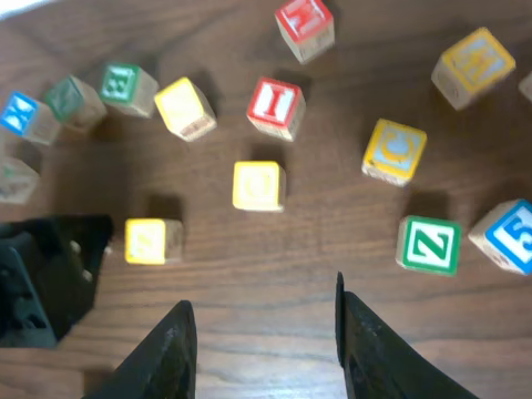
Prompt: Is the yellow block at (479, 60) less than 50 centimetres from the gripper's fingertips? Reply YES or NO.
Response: YES

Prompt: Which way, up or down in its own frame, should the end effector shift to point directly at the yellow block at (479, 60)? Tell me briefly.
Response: Shift up.

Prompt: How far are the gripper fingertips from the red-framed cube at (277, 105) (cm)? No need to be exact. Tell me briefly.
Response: About 17 centimetres from the red-framed cube at (277, 105).

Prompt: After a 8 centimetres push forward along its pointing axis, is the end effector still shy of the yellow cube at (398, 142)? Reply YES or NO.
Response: YES

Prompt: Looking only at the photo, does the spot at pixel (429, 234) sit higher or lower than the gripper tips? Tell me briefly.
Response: The spot at pixel (429, 234) is higher in the photo.

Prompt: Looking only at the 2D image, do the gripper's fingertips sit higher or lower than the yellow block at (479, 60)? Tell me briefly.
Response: In the 2D image, the gripper's fingertips appear lower than the yellow block at (479, 60).

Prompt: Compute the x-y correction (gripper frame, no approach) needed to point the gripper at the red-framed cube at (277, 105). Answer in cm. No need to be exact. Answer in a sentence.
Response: The gripper should go 1 centimetre to the right and 3 centimetres up.

